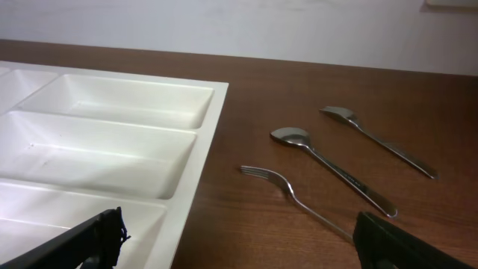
Which is closer to the manipulator's fingertips, the small fork or the spoon at (293, 137)?
=> The small fork
